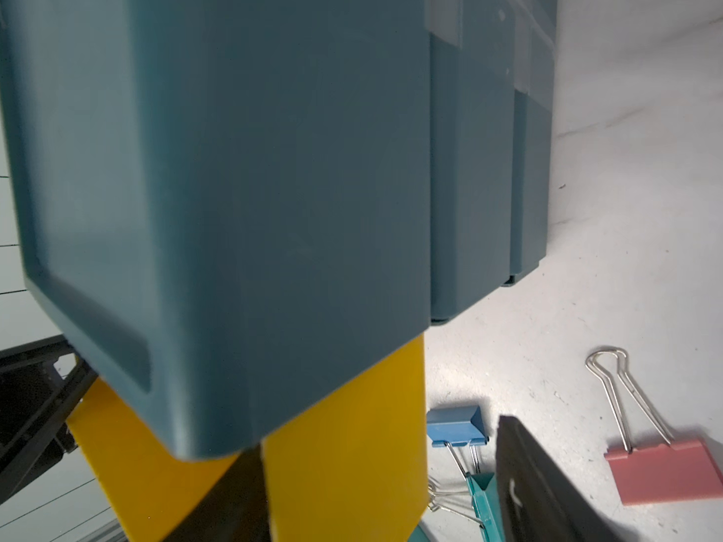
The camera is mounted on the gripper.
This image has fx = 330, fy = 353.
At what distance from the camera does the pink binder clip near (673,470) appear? From where the picture was taken, the pink binder clip near (673,470) is about 18.6 cm away.
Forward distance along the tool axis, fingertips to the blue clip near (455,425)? The forward distance from the fingertips along the gripper's axis to the blue clip near (455,425) is 11.2 cm.
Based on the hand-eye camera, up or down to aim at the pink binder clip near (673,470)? Pointing the TCP at the pink binder clip near (673,470) means moving it in the image down.
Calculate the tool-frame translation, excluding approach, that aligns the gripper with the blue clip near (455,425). The alignment correction needed for the blue clip near (455,425) in the gripper's own frame is 4.5 cm to the right and 14.6 cm down.
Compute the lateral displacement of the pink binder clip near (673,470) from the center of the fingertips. The sideways correction needed to align the end effector with the pink binder clip near (673,470) is 15.5 cm to the right.
